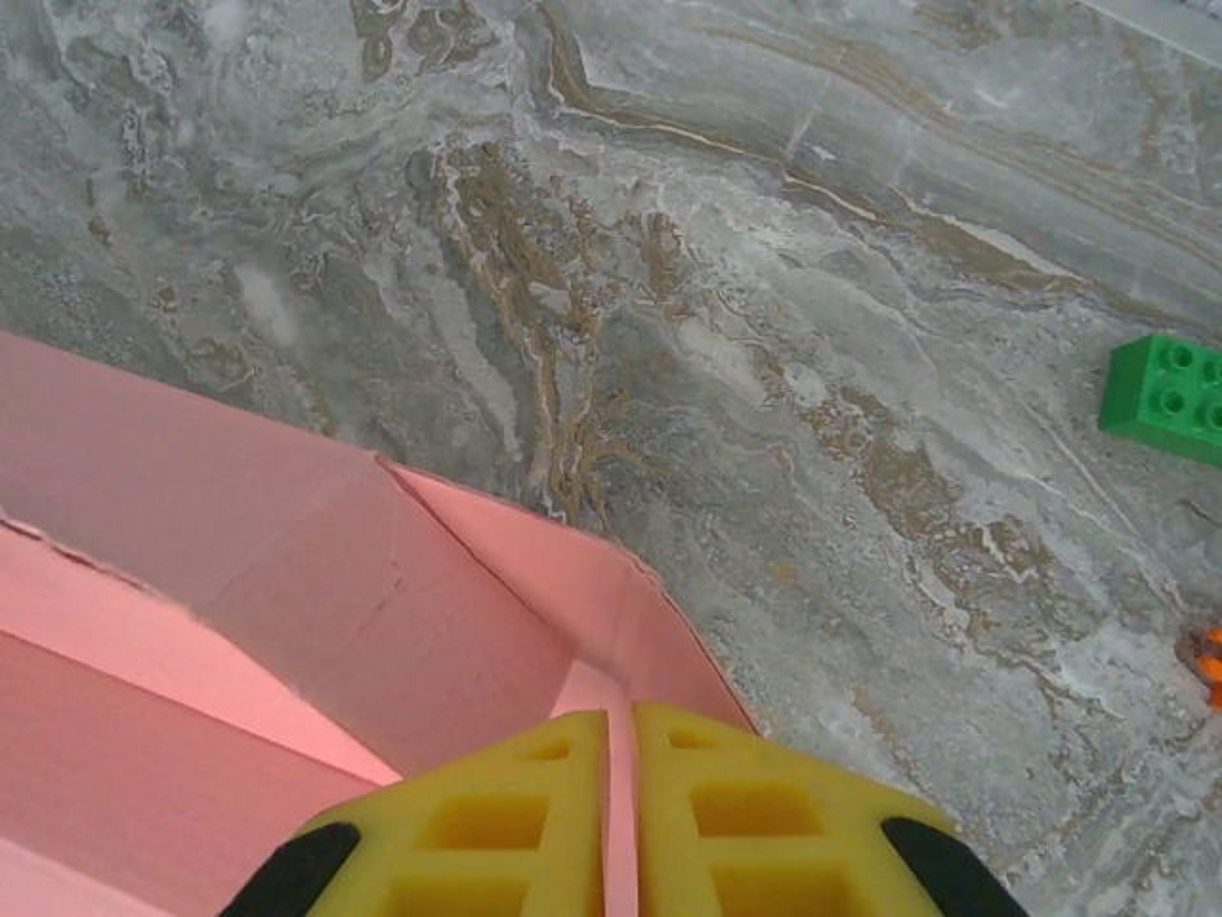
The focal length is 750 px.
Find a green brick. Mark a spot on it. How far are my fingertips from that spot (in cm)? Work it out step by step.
Where the fingertips would meet: pixel (622, 741), depth ≈ 9.3 cm
Green brick: pixel (1165, 381), depth ≈ 24.7 cm
Ahead = object depth − fingertip depth = 24.7 − 9.3 = 15.4 cm
Right of the fingertips ≈ 18.4 cm
Down from the fingertips ≈ -6.2 cm
Straight-line distance = √(ahead² + right² + down²) = √(15.4² + 18.4² + (-6.2)²) = 24.8 cm
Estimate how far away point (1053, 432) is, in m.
0.263
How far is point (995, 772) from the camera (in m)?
0.245
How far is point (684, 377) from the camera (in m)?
0.259
